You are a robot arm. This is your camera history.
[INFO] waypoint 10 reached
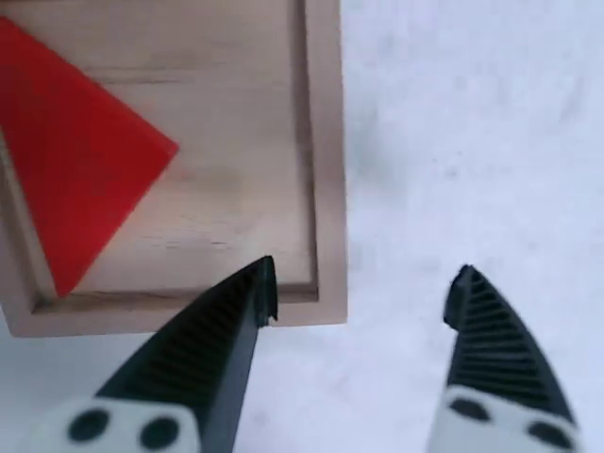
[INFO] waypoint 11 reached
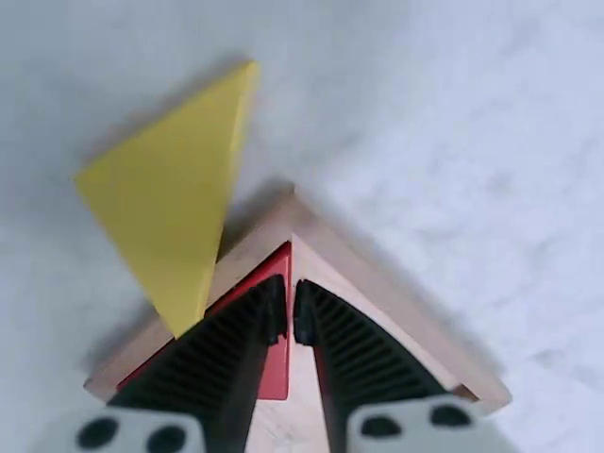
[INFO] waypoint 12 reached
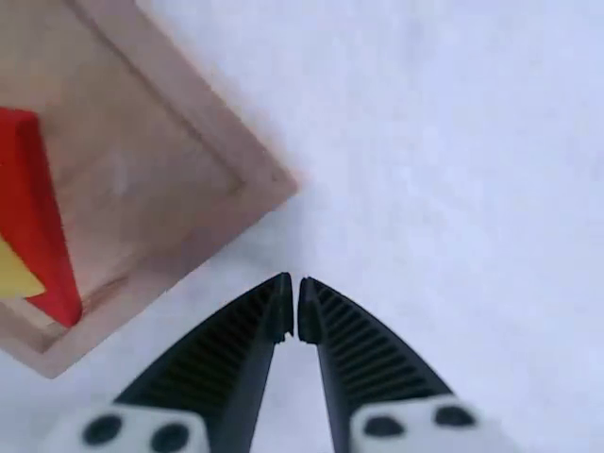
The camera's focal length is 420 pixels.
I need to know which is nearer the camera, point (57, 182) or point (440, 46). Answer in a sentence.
Point (440, 46) is in front.
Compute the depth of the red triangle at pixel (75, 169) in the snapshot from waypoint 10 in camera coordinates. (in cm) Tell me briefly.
14.9 centimeters, roughly.
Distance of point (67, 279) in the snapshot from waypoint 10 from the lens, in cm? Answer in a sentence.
I'd say 16.3 centimeters.
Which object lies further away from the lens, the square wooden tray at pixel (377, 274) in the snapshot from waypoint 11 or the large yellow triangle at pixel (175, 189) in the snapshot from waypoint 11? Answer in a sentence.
The square wooden tray sits farther back.
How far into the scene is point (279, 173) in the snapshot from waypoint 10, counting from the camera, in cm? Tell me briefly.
Looks like 15.1 centimeters.
